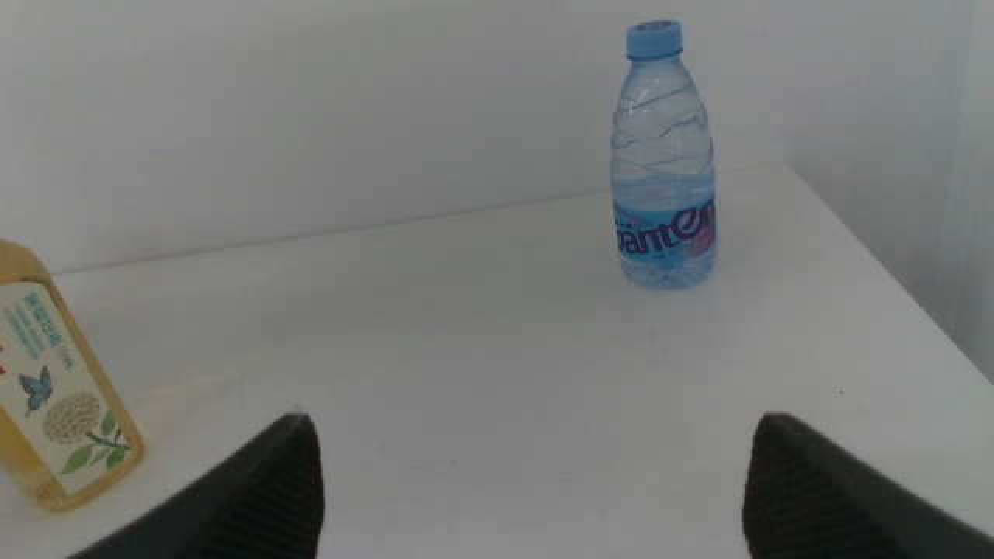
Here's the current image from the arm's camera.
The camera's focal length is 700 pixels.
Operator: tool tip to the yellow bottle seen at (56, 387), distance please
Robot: 13.0 in in a straight line.
